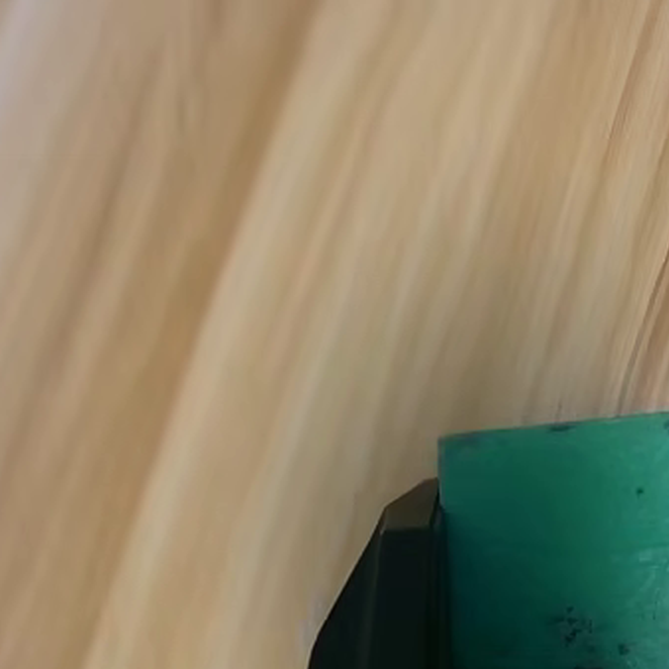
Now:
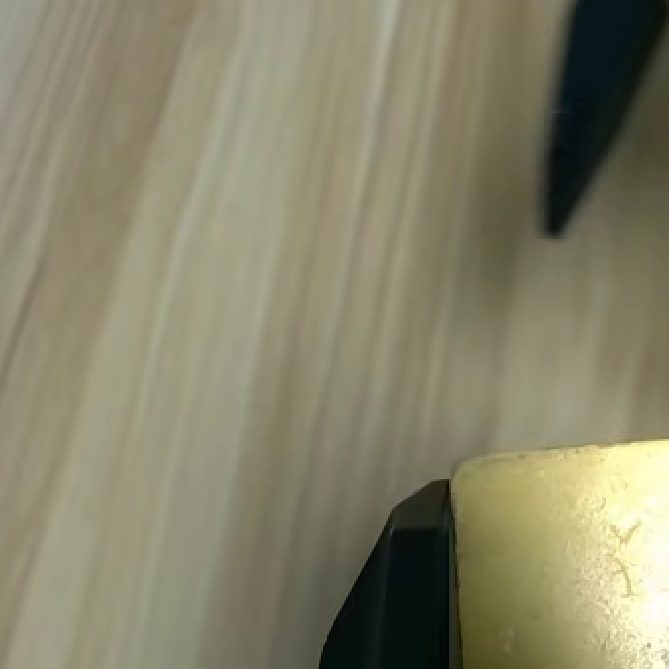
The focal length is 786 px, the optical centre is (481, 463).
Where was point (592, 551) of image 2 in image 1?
moved
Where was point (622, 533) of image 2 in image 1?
moved
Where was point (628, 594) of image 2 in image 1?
moved
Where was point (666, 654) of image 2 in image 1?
moved
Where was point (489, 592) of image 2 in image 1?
moved
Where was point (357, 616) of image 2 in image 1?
on the gripper
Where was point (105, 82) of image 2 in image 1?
out of view
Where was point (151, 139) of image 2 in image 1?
out of view
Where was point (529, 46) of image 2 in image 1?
out of view
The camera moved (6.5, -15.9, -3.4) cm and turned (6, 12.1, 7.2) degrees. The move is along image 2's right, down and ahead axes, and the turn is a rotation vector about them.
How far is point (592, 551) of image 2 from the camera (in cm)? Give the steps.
In image 1: it moved, so can't triangulate
Estimated depth ≈ 10.7 cm
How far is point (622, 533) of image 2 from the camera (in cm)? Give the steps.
In image 1: it moved, so can't triangulate
Estimated depth ≈ 10.7 cm
